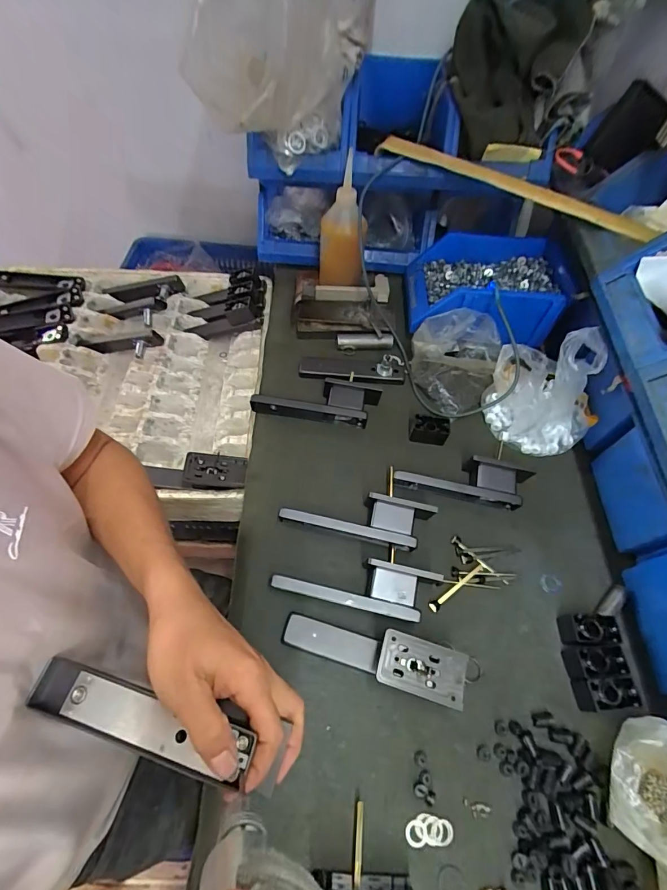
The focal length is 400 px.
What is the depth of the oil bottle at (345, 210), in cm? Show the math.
Endpoints: (349, 148), (344, 287)
True size ≈ 21.6 cm
Size in pixels = sqrt((349 - 344)^2 + (287 - 148)^2) = 139 px
Distance from the camera = focal length * true size / size in pixels = 400 * 21.6 / 139 = 62.2 cm
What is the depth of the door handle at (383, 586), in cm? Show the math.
Endpoints: (270, 578), (420, 613)
True size ≈ 17.3 cm
Size in pixels = sqrt((420 - 270)^2 + (613 - 578)^2) = 154 px
Distance from the camera = focal length * true size / size in pixels = 400 * 17.3 / 154 = 44.9 cm
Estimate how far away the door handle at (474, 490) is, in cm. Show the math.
Endpoints: (393, 472), (522, 498)
True size ≈ 17.7 cm
Size in pixels = sqrt((522 - 393)^2 + (498 - 472)^2) = 132 px
Distance from the camera = focal length * true size / size in pixels = 400 * 17.7 / 132 = 53.6 cm
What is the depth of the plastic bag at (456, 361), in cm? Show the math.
Endpoints: (456, 309), (456, 414)
True size ≈ 16.1 cm
Size in pixels = 414 - 309 = 105 px
Distance from the camera = focal length * true size / size in pixels = 400 * 16.1 / 105 = 61.3 cm
